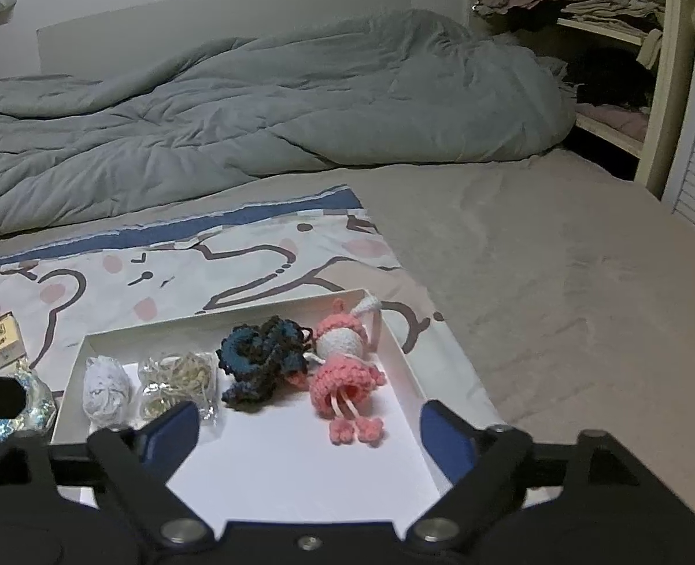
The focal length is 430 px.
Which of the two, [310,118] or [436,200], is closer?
[436,200]

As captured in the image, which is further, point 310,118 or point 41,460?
point 310,118

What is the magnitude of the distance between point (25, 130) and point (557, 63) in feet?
4.774

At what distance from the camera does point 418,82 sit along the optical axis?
96.1cm

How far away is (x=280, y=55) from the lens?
0.980 m

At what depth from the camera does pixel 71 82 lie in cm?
94.0

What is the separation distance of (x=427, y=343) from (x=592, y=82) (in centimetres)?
106.8

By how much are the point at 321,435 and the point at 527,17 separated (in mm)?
1221

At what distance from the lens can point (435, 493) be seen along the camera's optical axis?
0.313 metres

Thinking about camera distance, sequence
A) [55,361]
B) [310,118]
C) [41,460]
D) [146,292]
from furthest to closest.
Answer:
[310,118]
[146,292]
[55,361]
[41,460]

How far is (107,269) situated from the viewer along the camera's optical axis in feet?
1.833

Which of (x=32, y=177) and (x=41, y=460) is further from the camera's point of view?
(x=32, y=177)

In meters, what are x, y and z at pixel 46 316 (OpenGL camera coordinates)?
(-0.402, -0.042, -0.474)

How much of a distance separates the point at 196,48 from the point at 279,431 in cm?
103.7

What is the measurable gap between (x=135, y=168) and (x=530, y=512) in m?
0.852

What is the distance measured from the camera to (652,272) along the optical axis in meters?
0.586

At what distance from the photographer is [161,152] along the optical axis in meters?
0.760

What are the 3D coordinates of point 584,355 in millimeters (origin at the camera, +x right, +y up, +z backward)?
(287, -84, -458)

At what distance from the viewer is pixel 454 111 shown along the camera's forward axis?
909 mm

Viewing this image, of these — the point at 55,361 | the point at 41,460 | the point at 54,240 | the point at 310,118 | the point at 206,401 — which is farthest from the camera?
the point at 310,118

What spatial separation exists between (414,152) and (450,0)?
79.6 cm

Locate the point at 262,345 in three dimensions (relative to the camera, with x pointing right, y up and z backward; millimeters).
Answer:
(-75, -56, -376)

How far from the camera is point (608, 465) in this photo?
0.071 metres
